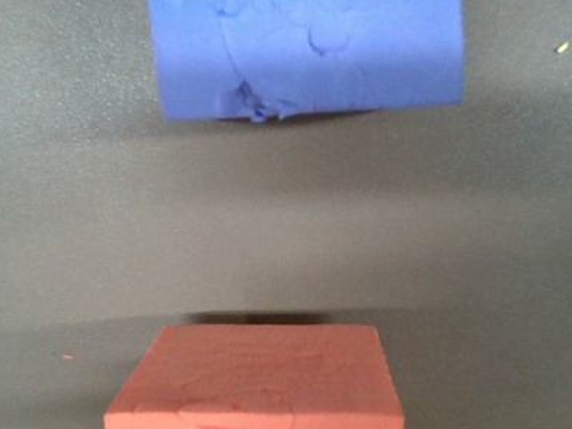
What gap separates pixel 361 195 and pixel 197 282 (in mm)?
60

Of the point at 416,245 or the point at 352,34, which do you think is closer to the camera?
the point at 352,34

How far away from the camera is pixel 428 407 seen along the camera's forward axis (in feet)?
0.628

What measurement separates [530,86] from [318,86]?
90 mm

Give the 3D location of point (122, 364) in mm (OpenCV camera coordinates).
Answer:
(-54, 50, 187)

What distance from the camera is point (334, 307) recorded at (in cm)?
18.4

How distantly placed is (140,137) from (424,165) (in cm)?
8.7

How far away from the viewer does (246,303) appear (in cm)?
18.3

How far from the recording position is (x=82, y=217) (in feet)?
0.582

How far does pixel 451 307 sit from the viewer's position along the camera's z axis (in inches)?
7.27

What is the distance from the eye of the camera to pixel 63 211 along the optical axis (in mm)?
177

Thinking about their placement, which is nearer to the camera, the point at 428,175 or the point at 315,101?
the point at 315,101

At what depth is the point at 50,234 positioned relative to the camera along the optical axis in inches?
7.02

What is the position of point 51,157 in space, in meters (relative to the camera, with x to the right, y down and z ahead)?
(-0.071, -0.017, 0.174)

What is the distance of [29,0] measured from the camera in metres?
0.166

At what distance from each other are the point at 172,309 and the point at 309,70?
0.100 m

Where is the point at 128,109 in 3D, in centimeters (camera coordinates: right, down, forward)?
(-4.7, -3.1, 17.2)

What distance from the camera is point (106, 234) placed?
0.586ft

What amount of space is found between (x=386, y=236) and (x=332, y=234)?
1.7 cm

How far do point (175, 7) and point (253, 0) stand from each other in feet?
0.050

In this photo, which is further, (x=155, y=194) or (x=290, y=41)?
(x=155, y=194)
